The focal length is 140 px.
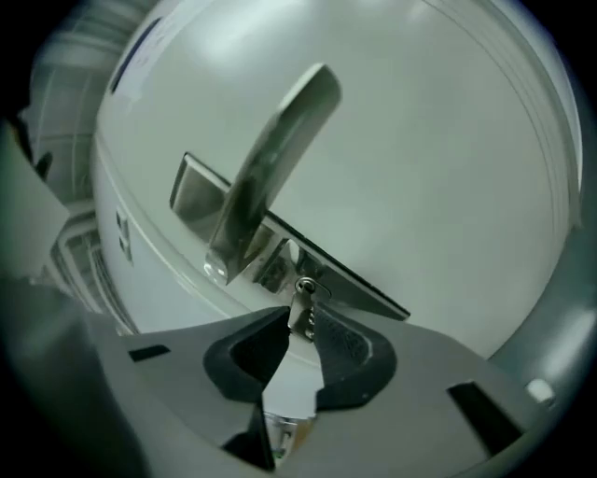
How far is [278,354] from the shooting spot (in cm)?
8.9

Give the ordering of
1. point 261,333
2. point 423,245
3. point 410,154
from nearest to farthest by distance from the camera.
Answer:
1. point 261,333
2. point 410,154
3. point 423,245

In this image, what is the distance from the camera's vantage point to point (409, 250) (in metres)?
0.119

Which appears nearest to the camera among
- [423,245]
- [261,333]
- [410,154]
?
[261,333]

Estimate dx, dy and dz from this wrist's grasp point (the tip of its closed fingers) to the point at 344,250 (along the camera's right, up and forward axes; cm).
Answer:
(5.0, 3.9, 2.4)

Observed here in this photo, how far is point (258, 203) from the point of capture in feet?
0.212

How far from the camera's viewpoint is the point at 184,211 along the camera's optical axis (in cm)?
14.1

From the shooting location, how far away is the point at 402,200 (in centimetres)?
10.8

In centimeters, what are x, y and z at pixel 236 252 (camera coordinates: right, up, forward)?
(-3.6, -1.0, 7.7)

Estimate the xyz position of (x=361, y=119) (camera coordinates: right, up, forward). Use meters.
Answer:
(0.052, 0.097, 0.094)

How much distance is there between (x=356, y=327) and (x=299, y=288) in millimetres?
77

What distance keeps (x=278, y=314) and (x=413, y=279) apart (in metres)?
0.144

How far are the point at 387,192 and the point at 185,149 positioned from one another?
222 millimetres

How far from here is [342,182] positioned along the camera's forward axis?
0.370 feet

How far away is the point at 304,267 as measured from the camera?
5.15 inches

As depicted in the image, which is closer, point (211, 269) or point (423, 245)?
point (211, 269)

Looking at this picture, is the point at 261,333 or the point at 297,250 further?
the point at 297,250

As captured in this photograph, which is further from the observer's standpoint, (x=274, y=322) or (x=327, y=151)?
(x=327, y=151)

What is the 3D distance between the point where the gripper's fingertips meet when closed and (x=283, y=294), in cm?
4.0

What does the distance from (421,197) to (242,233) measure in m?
0.148

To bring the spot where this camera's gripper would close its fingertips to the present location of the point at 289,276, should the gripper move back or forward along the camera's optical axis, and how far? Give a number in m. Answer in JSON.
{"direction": "forward", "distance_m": 0.030}

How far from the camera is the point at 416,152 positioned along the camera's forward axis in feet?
0.303

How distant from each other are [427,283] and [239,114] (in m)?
0.269

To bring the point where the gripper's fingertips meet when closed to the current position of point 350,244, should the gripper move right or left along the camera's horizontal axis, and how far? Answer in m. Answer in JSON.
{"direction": "right", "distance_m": 0.054}

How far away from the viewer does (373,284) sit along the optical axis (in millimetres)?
135

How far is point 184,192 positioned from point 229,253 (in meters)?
0.128

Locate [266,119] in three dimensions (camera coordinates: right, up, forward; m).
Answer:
(-0.030, 0.104, 0.105)
